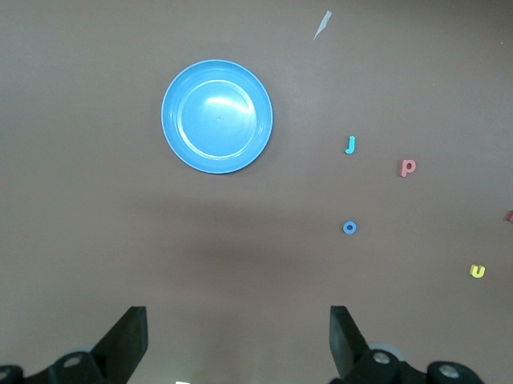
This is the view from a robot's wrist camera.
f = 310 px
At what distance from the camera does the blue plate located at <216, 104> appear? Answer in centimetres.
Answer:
56.4cm
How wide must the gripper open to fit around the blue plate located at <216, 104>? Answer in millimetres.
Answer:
197mm
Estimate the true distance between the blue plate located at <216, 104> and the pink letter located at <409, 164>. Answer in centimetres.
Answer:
37.7cm
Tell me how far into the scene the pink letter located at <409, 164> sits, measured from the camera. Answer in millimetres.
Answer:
586mm
